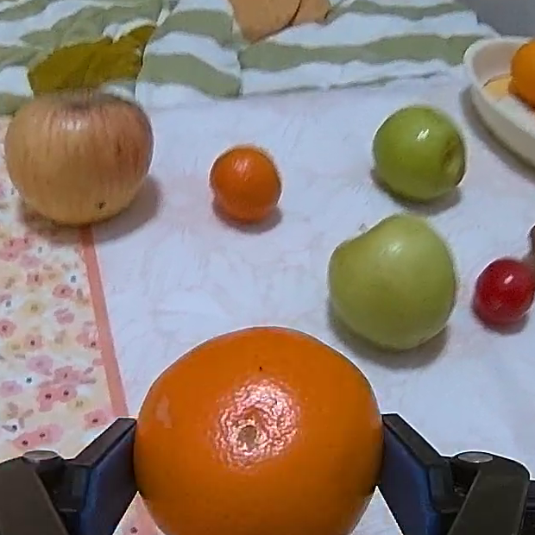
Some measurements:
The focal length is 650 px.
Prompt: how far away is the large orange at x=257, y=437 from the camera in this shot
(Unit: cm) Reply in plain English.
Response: Looking through the camera, the large orange at x=257, y=437 is about 12 cm away.

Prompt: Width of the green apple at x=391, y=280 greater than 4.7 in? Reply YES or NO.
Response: NO

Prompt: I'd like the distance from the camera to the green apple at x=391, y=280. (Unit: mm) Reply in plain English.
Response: Measured from the camera, the green apple at x=391, y=280 is 249 mm away.

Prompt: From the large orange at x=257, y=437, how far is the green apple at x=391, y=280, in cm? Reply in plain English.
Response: In the real scene, the large orange at x=257, y=437 and the green apple at x=391, y=280 are separated by 14 cm, point to point.

